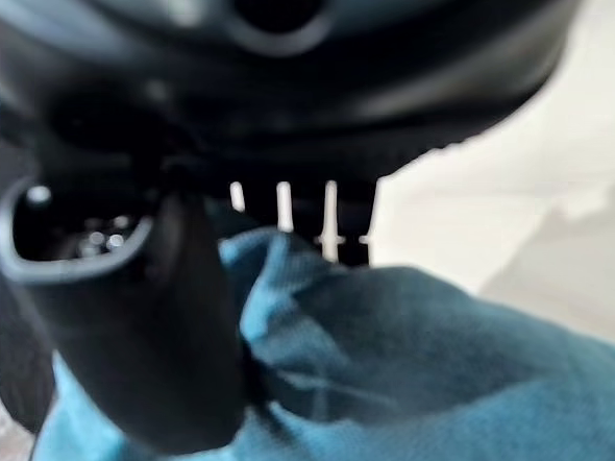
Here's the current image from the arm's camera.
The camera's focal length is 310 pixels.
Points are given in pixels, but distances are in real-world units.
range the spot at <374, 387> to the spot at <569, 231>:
29.1 cm
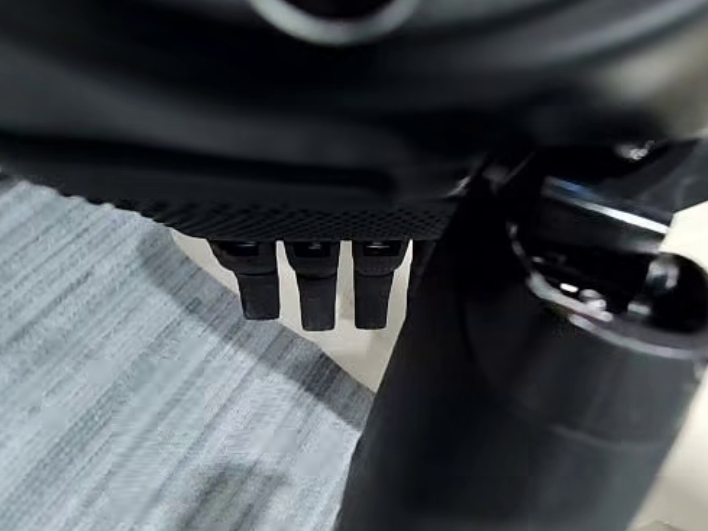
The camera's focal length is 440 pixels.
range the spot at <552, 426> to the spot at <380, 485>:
3.4 cm
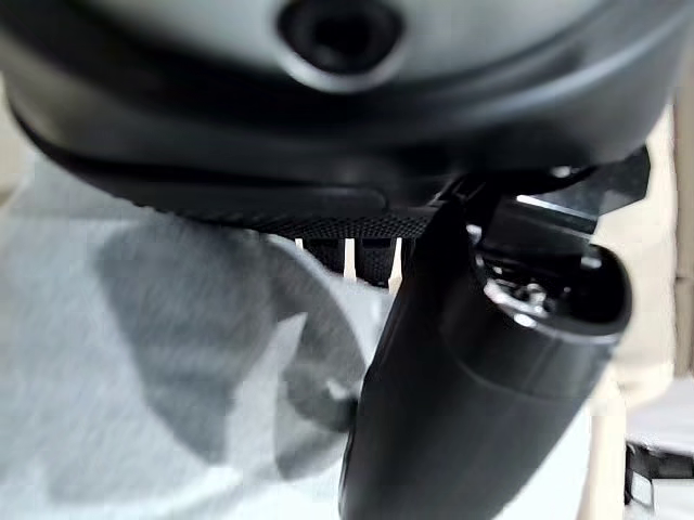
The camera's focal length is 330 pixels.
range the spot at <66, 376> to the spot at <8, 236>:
4.0 cm
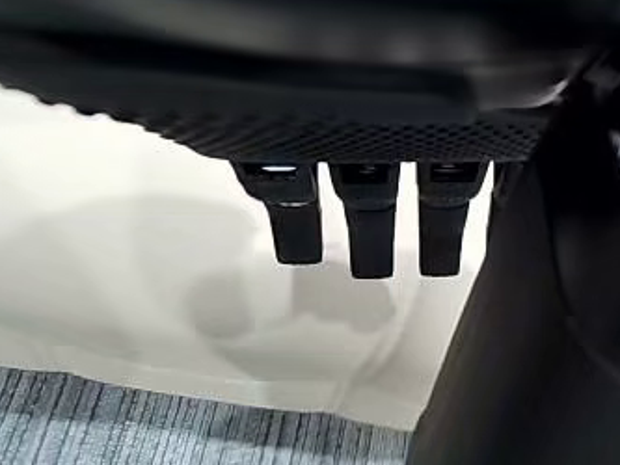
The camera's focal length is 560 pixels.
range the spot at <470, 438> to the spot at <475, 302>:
1.7 cm
